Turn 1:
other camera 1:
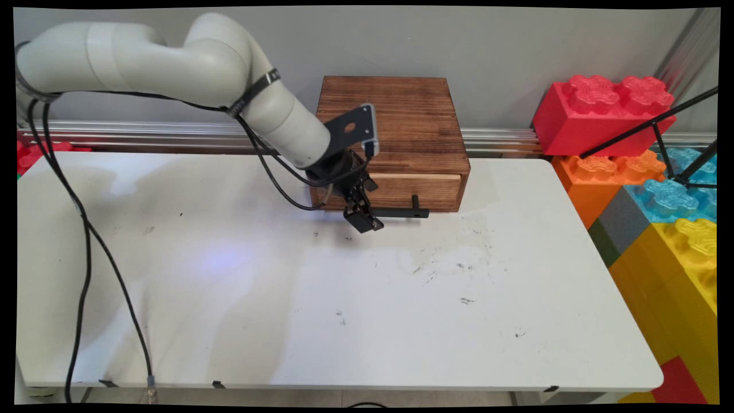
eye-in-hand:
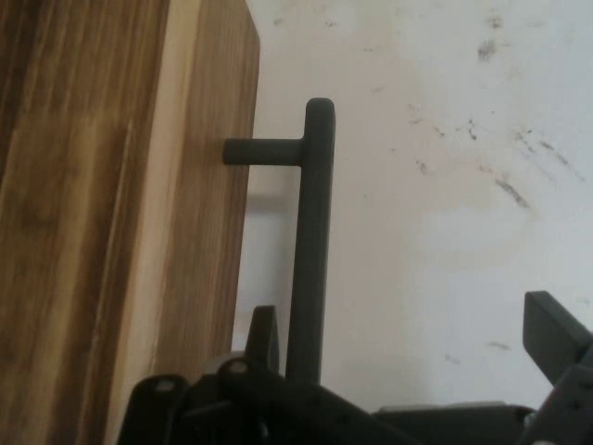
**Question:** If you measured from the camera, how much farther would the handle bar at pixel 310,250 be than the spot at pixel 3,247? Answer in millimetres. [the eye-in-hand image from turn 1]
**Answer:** 38 mm.

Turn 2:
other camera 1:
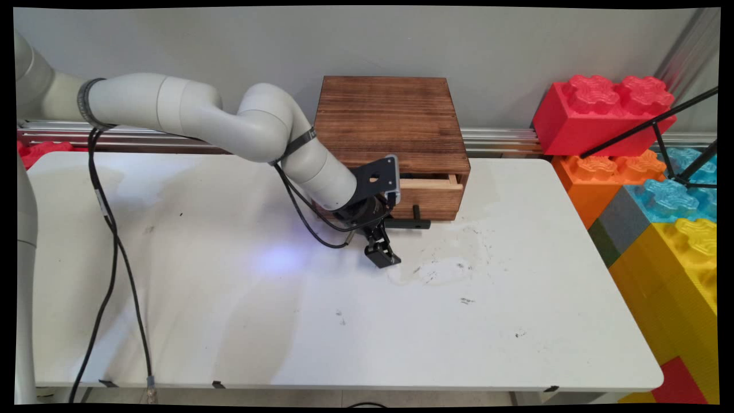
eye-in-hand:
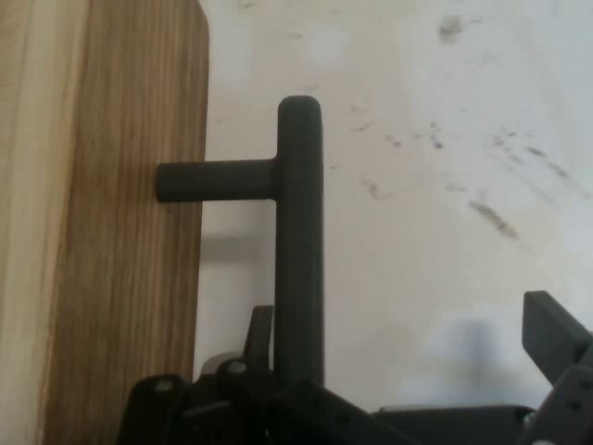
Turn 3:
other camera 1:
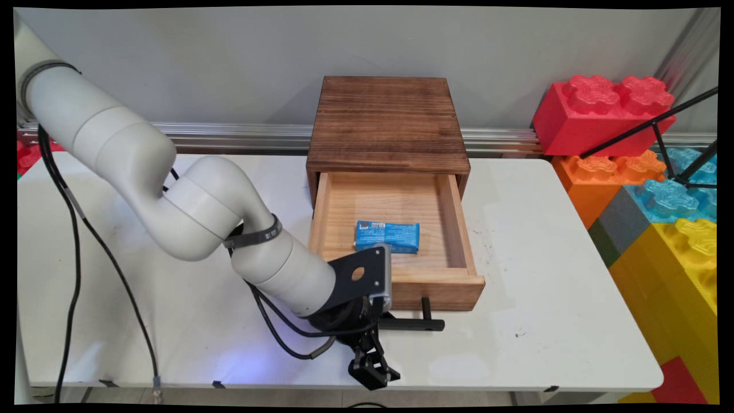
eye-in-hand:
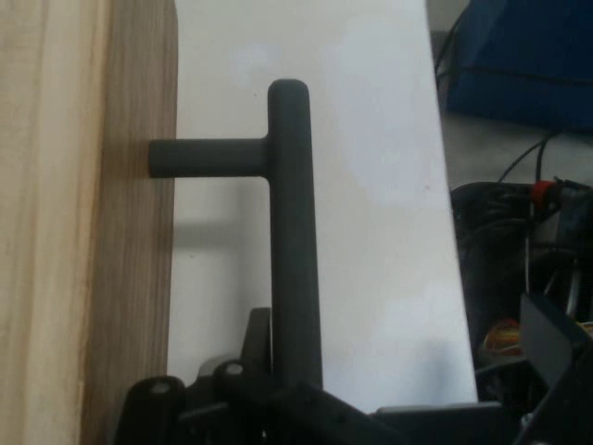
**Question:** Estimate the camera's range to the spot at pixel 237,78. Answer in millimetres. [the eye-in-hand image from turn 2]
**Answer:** 264 mm.

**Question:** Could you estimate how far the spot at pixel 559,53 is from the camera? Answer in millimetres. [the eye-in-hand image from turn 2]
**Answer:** 250 mm.

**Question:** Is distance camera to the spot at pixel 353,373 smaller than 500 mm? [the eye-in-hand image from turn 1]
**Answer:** Yep.

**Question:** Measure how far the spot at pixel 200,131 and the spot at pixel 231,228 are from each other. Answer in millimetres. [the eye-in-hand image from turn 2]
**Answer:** 45 mm.

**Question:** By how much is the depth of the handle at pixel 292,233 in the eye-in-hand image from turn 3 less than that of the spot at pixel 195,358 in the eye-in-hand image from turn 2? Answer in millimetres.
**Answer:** 67 mm.

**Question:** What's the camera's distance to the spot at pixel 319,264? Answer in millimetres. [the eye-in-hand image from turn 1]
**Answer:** 241 mm.

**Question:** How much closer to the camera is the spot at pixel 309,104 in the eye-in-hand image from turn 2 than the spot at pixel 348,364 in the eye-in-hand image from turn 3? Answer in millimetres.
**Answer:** 65 mm.

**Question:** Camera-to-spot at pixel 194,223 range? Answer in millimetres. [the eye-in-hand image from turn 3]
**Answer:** 255 mm.

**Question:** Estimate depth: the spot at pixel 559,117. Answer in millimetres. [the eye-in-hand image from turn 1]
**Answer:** 326 mm.

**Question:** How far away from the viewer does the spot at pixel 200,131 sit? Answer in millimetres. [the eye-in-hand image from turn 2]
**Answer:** 247 mm.

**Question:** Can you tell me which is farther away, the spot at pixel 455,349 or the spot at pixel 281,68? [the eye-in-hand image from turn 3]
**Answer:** The spot at pixel 281,68.

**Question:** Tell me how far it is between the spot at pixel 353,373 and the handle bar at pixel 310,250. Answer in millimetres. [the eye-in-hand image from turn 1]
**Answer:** 94 mm.

